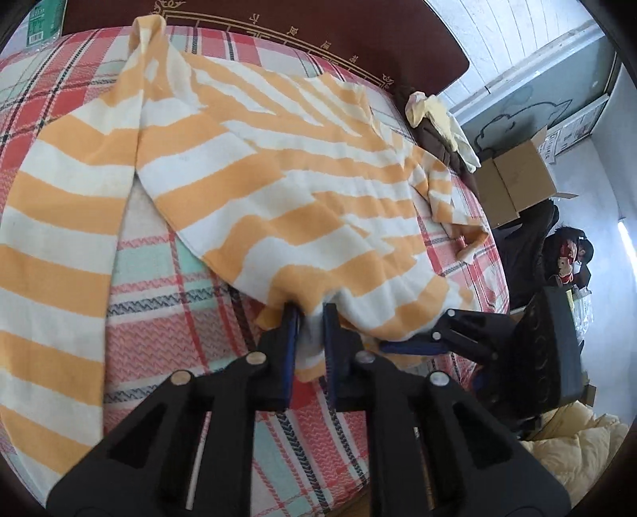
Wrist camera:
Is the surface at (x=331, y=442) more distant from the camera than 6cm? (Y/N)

Y

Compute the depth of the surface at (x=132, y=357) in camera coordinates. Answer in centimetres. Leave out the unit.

10.4

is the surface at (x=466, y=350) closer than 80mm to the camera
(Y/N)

N

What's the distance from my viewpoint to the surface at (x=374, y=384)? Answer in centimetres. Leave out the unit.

6.2

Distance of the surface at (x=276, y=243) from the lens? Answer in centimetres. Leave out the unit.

13.3

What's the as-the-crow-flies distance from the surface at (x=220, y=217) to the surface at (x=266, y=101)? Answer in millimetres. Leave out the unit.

169

